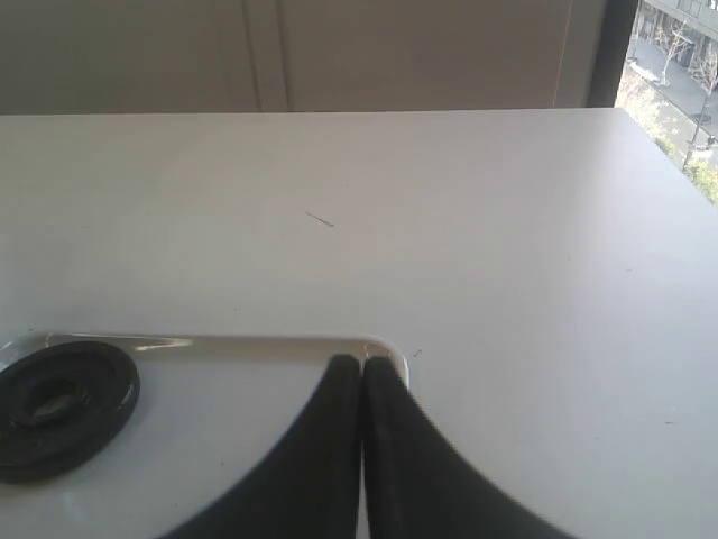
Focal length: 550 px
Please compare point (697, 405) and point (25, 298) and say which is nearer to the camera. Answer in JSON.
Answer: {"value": "point (697, 405)"}
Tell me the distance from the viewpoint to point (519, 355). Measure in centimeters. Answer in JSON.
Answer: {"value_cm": 36.8}
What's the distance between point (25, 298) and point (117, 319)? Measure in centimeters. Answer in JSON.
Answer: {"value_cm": 8.8}
